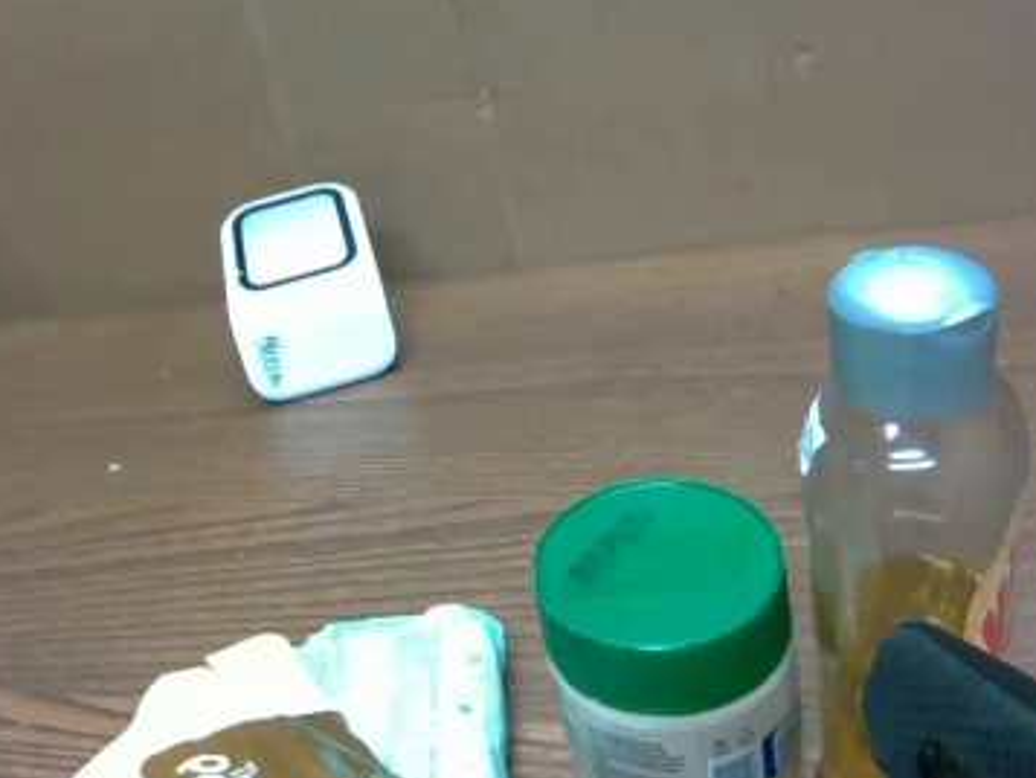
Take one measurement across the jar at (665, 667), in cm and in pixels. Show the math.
True size ≈ 5.8 cm
Endpoints: (559, 679), (793, 653)
Size in pixels = √((793 − 559)² + (679 − 653)²) = 235 px
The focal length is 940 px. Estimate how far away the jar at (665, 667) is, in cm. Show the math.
Distance = focal length × true size / size in pixels = 940 × 5.8 / 235 = 23.2 cm
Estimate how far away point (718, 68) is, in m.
0.550
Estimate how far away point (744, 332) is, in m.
0.502
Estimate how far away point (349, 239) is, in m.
0.565
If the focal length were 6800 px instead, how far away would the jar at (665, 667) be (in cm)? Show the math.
Distance = focal length × true size / size in pixels = 6800 × 5.8 / 235 = 167.8 cm
